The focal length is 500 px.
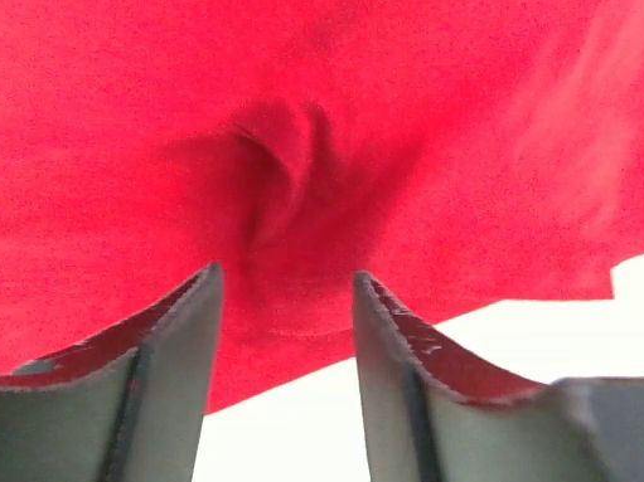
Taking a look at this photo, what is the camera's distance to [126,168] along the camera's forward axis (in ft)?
0.523

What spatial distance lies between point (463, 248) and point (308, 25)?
11.5cm

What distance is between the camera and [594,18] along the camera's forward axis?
0.677 feet

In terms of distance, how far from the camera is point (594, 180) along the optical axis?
239 mm

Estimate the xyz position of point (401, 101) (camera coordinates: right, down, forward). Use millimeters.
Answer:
(30, -52, 184)

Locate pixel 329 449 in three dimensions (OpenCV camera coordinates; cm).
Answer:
(0.3, 10.1, 24.1)

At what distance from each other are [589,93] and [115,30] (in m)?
0.197

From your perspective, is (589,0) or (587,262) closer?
(589,0)

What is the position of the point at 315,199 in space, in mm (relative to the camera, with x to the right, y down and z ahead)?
(-2, -16, 185)

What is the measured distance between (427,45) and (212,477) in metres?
0.203

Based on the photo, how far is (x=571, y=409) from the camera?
3.4cm

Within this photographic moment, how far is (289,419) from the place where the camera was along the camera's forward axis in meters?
0.225

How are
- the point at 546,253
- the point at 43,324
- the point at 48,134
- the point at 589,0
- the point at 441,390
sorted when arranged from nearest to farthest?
the point at 441,390 < the point at 48,134 < the point at 43,324 < the point at 589,0 < the point at 546,253

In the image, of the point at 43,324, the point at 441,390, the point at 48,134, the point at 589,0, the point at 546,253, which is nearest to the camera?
the point at 441,390

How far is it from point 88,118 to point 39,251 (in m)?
0.048

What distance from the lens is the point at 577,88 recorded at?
216 mm

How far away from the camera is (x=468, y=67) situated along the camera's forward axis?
19.1 cm

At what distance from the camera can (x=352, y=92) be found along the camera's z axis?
174 mm

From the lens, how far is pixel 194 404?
0.116 meters

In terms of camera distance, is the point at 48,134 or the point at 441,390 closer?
the point at 441,390

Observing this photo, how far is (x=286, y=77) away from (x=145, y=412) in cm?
11.7

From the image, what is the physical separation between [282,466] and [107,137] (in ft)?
0.550

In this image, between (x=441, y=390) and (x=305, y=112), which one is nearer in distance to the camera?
(x=441, y=390)
